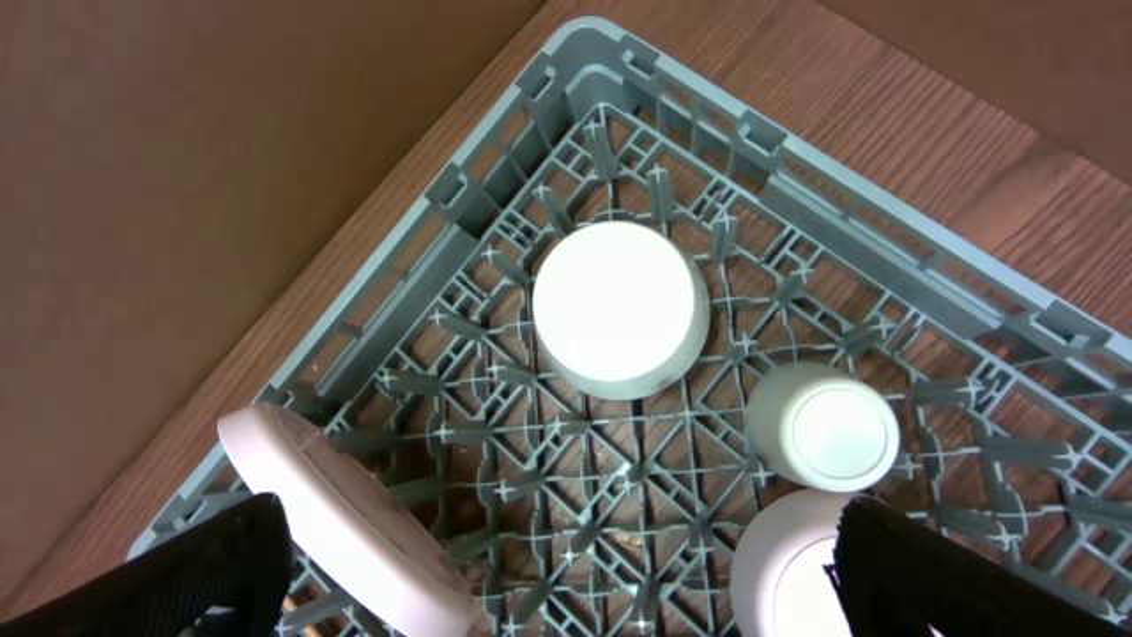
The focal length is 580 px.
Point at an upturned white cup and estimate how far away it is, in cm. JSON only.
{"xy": [619, 305], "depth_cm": 34.9}
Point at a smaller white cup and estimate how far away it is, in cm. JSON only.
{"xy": [823, 427], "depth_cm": 28.8}
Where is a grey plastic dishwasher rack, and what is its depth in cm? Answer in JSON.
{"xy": [584, 80], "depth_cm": 42.4}
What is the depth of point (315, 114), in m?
0.413
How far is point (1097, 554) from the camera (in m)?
0.336
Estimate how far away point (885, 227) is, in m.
0.348
